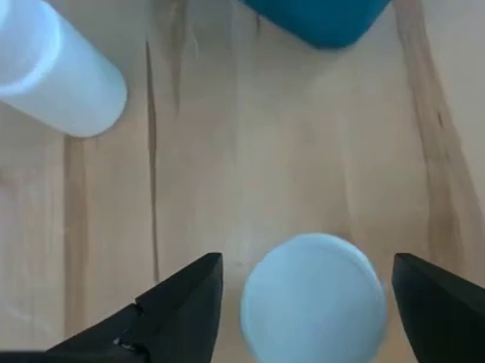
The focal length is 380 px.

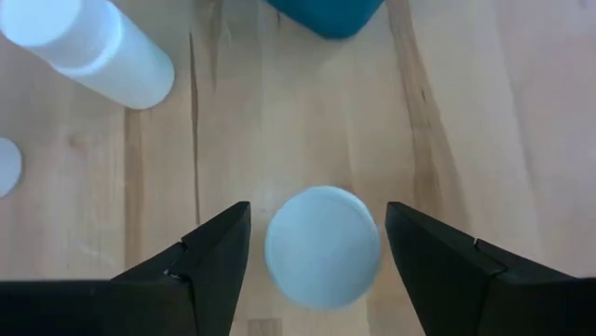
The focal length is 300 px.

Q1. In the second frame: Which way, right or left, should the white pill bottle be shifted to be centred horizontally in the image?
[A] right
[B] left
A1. A

